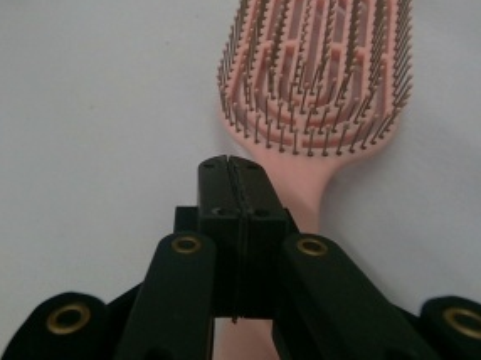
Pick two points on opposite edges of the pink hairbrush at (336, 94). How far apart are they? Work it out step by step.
Actual size ≈ 7.1 cm
Opposite edges: (221, 94), (407, 94)
Apparent size = 407 - 221 = 186 px
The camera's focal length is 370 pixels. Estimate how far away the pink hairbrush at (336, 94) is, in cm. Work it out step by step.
Distance from the camera = focal length * actual size / apparent size = 370 * 7.1 / 186 = 14.1 cm
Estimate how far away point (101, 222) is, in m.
0.15
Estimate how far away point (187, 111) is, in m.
0.17
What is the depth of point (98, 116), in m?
0.17
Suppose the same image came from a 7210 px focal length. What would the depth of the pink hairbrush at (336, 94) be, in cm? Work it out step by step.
Distance from the camera = focal length * actual size / apparent size = 7210 * 7.1 / 186 = 275.2 cm
